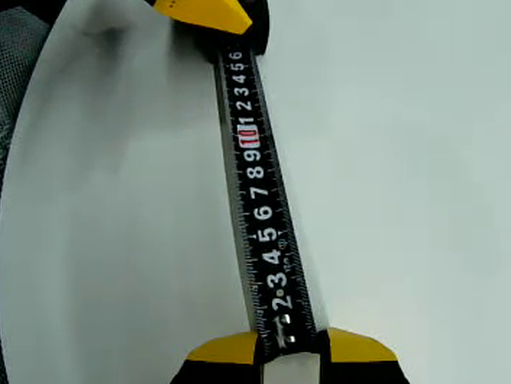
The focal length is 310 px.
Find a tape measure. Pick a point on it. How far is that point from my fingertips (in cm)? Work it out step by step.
Where the fingertips would meet: at (301, 318), depth ≈ 12.5 cm
Tape measure: at (264, 231), depth ≈ 12.4 cm
Ahead = object depth - fingertip depth = 12.4 - 12.5 = -0.1 cm
Right of the fingertips ≈ -1.5 cm
Down from the fingertips ≈ -4.0 cm
Total distance = √(ahead² + right² + down²) = √((-0.1)² + (-1.5)² + (-4.0)²) = 4.3 cm
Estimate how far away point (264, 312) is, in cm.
10.9
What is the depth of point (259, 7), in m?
0.159
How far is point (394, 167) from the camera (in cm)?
15.8
